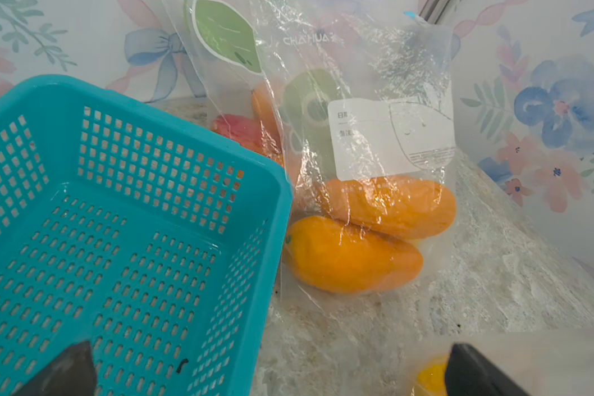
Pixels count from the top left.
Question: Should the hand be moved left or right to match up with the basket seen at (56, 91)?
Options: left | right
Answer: left

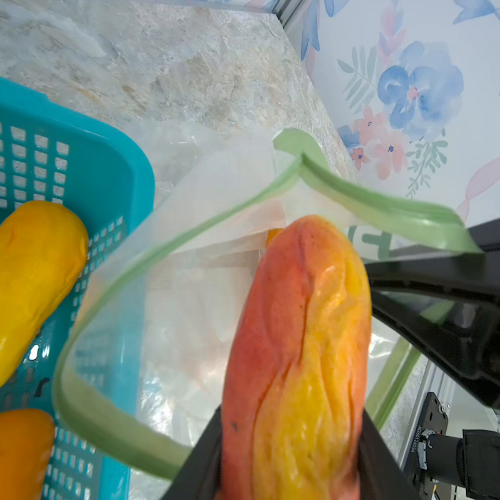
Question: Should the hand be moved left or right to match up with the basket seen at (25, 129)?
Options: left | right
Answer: left

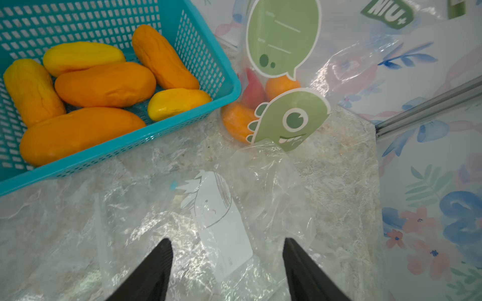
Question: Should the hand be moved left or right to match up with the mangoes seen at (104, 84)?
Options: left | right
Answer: left

